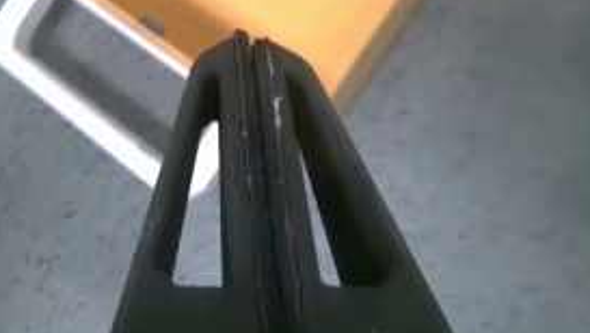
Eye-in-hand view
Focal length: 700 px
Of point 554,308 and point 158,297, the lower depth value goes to point 158,297.
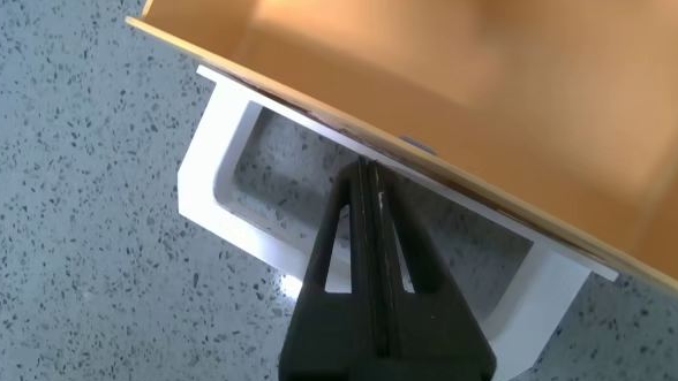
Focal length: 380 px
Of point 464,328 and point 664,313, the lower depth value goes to point 464,328.
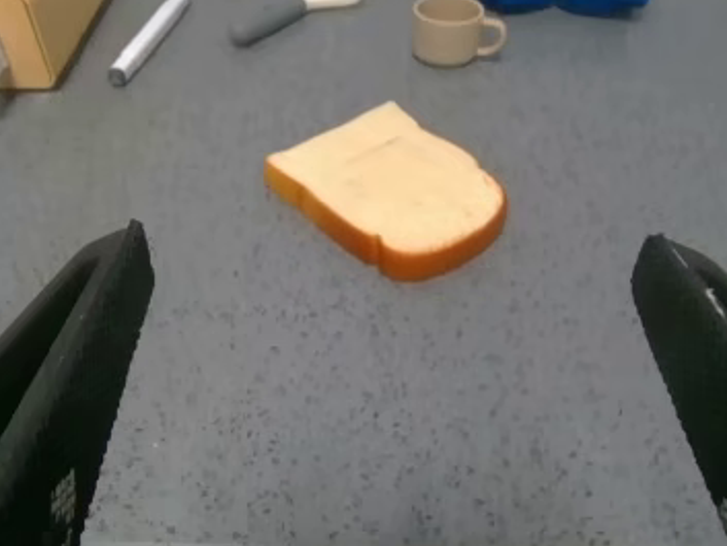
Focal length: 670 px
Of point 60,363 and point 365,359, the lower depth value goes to point 60,363.
